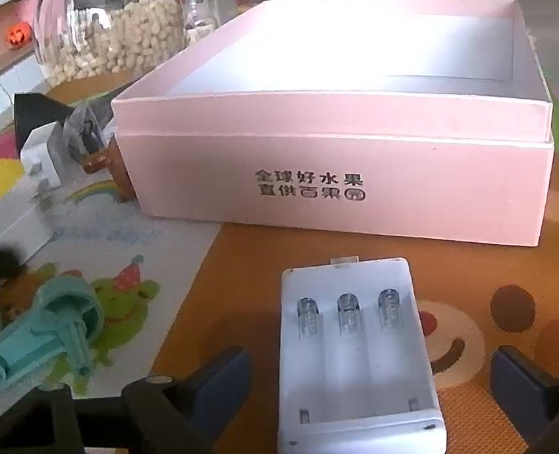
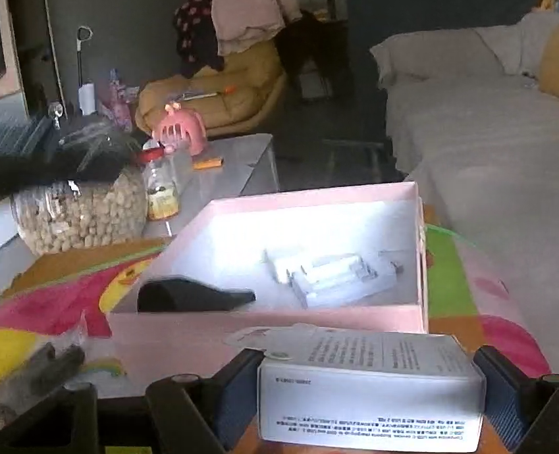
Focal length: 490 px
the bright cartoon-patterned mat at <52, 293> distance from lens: 500 mm
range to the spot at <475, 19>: 2030 mm
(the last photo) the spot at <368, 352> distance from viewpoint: 133 mm
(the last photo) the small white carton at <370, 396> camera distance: 117 mm
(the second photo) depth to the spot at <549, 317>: 417 mm
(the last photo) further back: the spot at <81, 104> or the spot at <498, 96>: the spot at <81, 104>
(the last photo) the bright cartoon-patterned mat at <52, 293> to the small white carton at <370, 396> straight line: 472 mm
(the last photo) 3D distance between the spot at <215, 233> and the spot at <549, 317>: 329 mm
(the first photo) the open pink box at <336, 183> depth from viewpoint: 206 mm
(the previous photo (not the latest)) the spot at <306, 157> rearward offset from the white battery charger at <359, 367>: 73 mm
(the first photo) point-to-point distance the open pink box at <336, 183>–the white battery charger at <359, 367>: 94 mm
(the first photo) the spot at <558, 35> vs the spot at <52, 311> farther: the spot at <558, 35>
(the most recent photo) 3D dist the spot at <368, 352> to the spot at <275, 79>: 2205 mm
